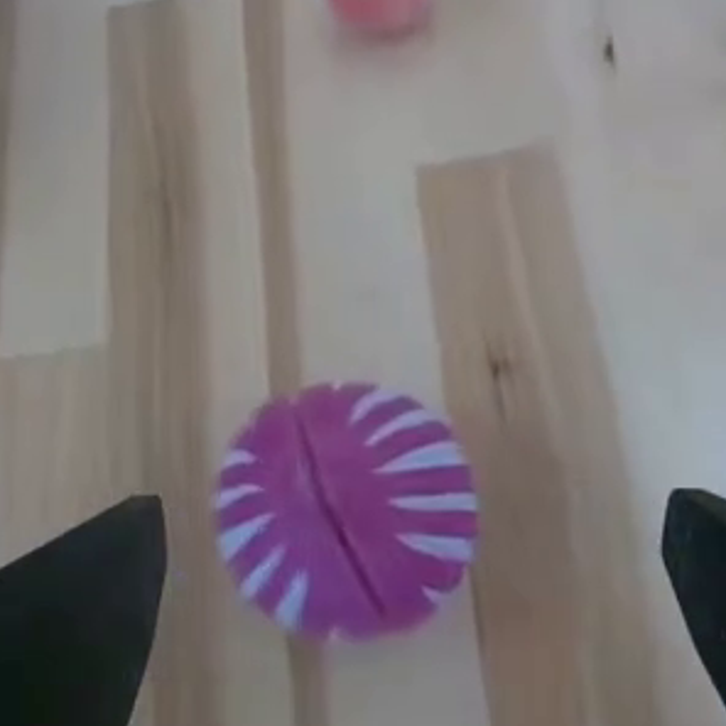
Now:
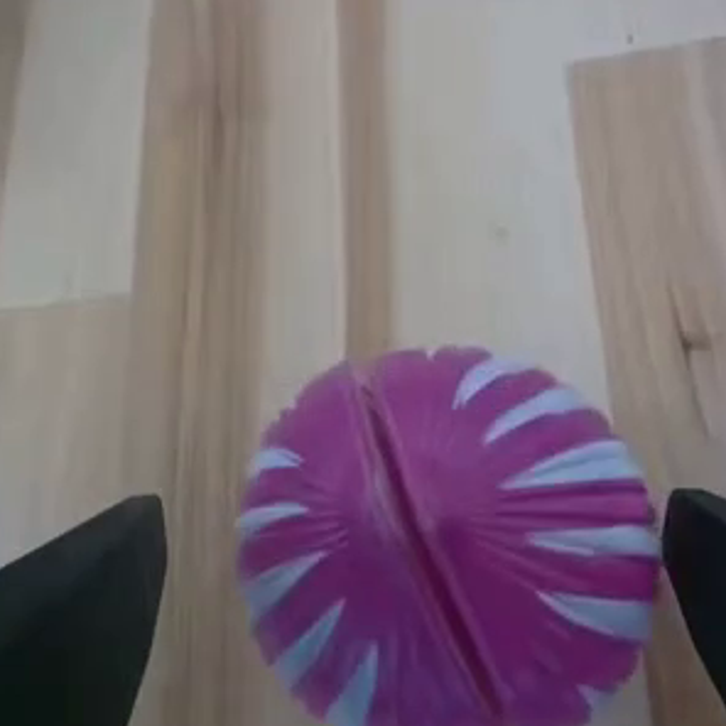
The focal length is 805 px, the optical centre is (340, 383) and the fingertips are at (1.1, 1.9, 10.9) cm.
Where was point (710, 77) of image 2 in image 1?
[511, 179]
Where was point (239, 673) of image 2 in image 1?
[211, 595]
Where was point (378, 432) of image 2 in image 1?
[304, 441]
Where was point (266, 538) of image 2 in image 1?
[231, 508]
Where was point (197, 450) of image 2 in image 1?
[166, 452]
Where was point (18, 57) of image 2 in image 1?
[3, 163]
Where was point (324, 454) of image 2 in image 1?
[269, 454]
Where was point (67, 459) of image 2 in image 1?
[68, 467]
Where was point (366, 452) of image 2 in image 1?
[298, 454]
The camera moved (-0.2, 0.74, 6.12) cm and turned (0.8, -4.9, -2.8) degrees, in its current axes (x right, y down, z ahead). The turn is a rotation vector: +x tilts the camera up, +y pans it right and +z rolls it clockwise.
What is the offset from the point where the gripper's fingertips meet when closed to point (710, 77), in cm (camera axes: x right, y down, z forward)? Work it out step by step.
Same point in image 1: (511, 179)
Lens distortion: small
Without the rotation = (511, 179) rotated by (-0.8, 4.9, 2.8) degrees = (594, 197)
Shift in y = 197 − 77 = 120 px
Pixels from centre = 197 − 383 = -186 px
Depth = (focal length × move down − pixels from centre × move ahead) ÷ shift = (805 × 0.74 − (-186) × 6.12) ÷ 120 = (595.7 − (-1138.32)) ÷ 120 = 1734.02 ÷ 120 = 14.5 cm
Right of the camera = (x − centre x) × depth ÷ focal length = (710 − 340) × 14.5 ÷ 805 = 6.7 cm
Down from the camera = (y − centre y) × depth ÷ focal length = (77 − 383) × 14.5 ÷ 805 = -5.5 cm
Offset = (right, down, depth) − fingertips = (6.7, -5.5, 14.5) − (1.1, 1.9, 10.9) = (5.6, -7.4, 3.6) cm
Would closing now pinch that exact spot? no
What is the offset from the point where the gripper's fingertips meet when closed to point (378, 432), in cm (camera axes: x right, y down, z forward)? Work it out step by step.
Same point in image 1: (304, 441)
Lens distortion: small
Without the rotation = (304, 441) rotated by (-0.8, 4.9, 2.8) degrees = (370, 452)
Shift in y = 452 − 432 = 20 px
Pixels from centre = 452 − 383 = 69 px
Depth = (focal length × move down − pixels from centre × move ahead) ÷ shift = (805 × 0.74 − 69 × 6.12) ÷ 20 = (595.7 − 422.28) ÷ 20 = 173.42 ÷ 20 = 8.7 cm
Right of the camera = (x − centre x) × depth ÷ focal length = (378 − 340) × 8.7 ÷ 805 = 0.4 cm
Down from the camera = (y − centre y) × depth ÷ focal length = (432 − 383) × 8.7 ÷ 805 = 0.5 cm
Offset = (right, down, depth) − fingertips = (0.4, 0.5, 8.7) − (1.1, 1.9, 10.9) = (-0.7, -1.4, -2.2) cm
Would closing now pinch that exact spot? no
